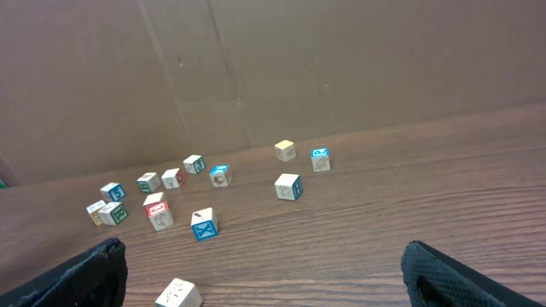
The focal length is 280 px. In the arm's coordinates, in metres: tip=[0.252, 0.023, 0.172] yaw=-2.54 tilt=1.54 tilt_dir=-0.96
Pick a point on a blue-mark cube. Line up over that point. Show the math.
Blue-mark cube: pixel (203, 217)
Spot straight below the gripper: below the image
Gap right in the image ≈ -0.138 m
Gap up in the image ≈ 0.242 m
Image right, in the arm's axes = (cos(yaw), sin(yaw)) = (cos(-2.54), sin(-2.54)) = (-0.824, -0.566)
Image up, in the arm's axes = (-sin(yaw), cos(yaw)) = (0.566, -0.824)
Move = gap right * image right + gap up * image up = -0.138 * (-0.824, -0.566) + 0.242 * (0.566, -0.824) = (0.251, -0.121) m
Target = tip + move = (0.252, 0.023) + (0.251, -0.121) = (0.503, -0.098) m
Length of the move = sqrt(0.251^2 + (-0.121)^2) = 0.279 m
Lined up to begin with (within 0.02 m)? 0.279 >= 0.02, so no
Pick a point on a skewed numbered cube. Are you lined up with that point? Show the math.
Skewed numbered cube: pixel (288, 187)
Spot straight below the gripper: below the image
Gap right in the image ≈ -0.013 m
Gap up in the image ≈ 0.285 m
Image right, in the arm's axes = (cos(yaw), sin(yaw)) = (cos(-2.54), sin(-2.54)) = (-0.824, -0.566)
Image up, in the arm's axes = (-sin(yaw), cos(yaw)) = (0.566, -0.824)
Move = gap right * image right + gap up * image up = -0.013 * (-0.824, -0.566) + 0.285 * (0.566, -0.824) = (0.172, -0.227) m
Target = tip + move = (0.252, 0.023) + (0.172, -0.227) = (0.424, -0.204) m
Length of the move = sqrt(0.172^2 + (-0.227)^2) = 0.285 m
Lined up (within 0.02 m)? 0.285 >= 0.02, so no
